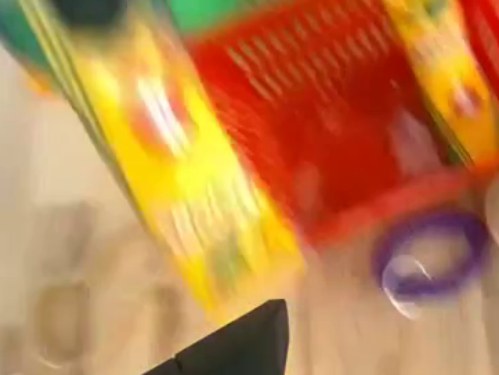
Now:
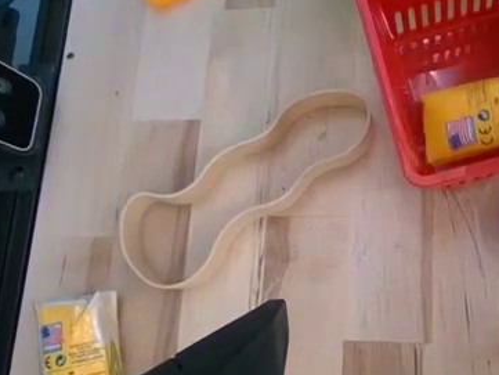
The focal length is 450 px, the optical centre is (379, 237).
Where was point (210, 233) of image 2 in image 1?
[108, 309]
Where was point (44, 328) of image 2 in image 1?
out of view
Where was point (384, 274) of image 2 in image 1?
hidden
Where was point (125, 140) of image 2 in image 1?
[25, 228]
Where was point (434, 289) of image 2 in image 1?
[314, 344]
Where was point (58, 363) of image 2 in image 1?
out of view
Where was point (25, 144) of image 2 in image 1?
out of view
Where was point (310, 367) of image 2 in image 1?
out of view
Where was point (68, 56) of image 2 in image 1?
out of view
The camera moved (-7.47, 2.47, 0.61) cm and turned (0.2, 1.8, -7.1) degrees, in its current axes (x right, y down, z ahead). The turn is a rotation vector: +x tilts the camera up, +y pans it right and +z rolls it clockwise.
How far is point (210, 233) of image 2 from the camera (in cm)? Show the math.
In image 1: (108, 309)
Lens distortion: small
Without the rotation = (108, 309) rotated by (-0.2, -1.8, 7.1) degrees = (81, 276)
Parallax in x = 81 − 210 = -129 px
Pixels from centre = 81 − 379 = -298 px
Depth = (focal length × move right − pixels from centre × move ahead) / parallax = (450 × (-7.47) − (-298) × 0.61) / (-129) = (-3361.5 − (-181.78)) / (-129) = -3179.72 / (-129) = 24.6 cm
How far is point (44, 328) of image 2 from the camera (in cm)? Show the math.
In image 1: out of view, so can't triangulate
Depth ≈ 21.7 cm
